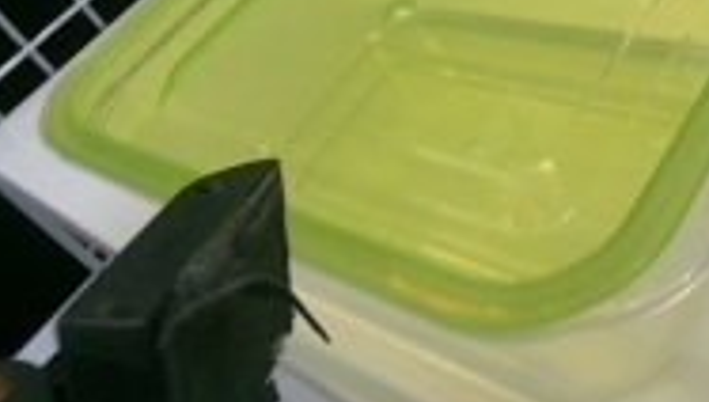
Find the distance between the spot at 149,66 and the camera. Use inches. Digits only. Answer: 7.8
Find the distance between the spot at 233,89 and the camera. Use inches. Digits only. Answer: 7.8
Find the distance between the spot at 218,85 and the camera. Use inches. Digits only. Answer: 7.9
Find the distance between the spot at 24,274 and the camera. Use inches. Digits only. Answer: 50.7
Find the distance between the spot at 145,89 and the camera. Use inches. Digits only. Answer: 7.7
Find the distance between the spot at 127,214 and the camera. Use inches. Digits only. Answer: 9.5
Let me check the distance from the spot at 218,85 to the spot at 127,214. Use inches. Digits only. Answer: 2.4
